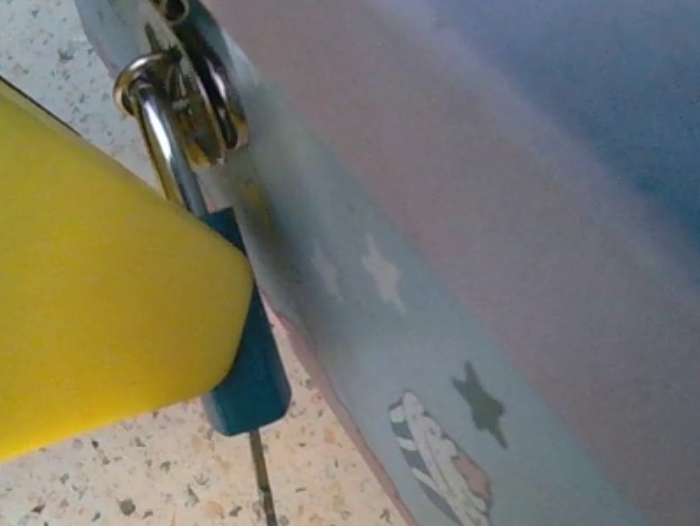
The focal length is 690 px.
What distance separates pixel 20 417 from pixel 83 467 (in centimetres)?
10.6

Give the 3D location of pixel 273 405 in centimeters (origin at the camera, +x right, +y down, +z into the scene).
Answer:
(-0.9, 1.6, 7.7)

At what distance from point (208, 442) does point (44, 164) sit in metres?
0.104

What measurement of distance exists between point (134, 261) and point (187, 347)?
0.012 metres

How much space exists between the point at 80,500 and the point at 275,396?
93mm

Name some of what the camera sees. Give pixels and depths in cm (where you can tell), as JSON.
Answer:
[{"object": "thin key", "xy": [264, 498]}, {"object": "padlock", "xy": [245, 375], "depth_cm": 7.6}]

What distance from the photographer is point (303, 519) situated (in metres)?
0.132

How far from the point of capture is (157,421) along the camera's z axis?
0.148 metres

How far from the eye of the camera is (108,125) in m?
0.189

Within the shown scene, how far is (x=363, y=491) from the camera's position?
132 mm

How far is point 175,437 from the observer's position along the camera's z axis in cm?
14.6

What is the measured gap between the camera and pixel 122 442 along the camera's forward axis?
148 millimetres

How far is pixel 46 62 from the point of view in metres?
0.206

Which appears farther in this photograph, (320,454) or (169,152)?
(320,454)

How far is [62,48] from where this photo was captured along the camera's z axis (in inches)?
8.17

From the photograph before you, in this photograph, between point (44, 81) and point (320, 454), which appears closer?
point (320, 454)

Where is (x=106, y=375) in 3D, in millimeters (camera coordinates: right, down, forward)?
(-22, 10, 59)

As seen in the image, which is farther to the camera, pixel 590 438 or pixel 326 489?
pixel 326 489
